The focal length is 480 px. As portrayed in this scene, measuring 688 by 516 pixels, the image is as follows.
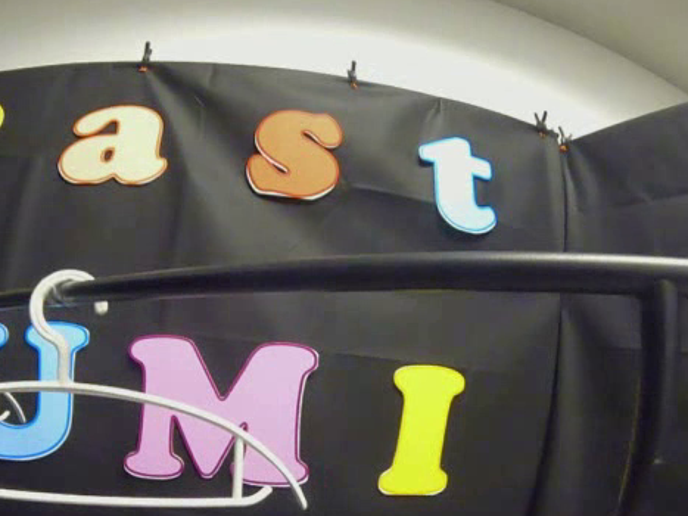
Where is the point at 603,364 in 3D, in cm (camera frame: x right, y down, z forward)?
(59.8, 22.7, 93.7)

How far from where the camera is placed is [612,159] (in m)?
1.163

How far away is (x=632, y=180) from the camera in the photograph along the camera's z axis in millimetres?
1081

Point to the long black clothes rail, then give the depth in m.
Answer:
[371, 273], 0.218 m

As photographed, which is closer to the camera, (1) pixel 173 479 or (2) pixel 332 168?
(1) pixel 173 479

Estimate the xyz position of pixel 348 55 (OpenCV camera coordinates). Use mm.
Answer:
(43, -713, 1337)

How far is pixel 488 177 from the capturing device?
1135mm

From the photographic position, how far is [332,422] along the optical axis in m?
0.832

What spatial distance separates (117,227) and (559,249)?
1010mm

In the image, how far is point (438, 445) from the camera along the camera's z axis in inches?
34.42

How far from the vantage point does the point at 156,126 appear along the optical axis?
0.940 metres

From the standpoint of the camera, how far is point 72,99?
35.77 inches

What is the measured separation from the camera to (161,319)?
31.80 inches

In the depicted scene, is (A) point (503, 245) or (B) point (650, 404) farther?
(A) point (503, 245)

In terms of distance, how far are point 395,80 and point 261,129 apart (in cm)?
50.3

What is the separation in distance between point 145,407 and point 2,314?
353 millimetres

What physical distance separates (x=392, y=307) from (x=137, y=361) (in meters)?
0.505

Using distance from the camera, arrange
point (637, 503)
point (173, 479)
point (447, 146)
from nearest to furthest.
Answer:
point (637, 503)
point (173, 479)
point (447, 146)
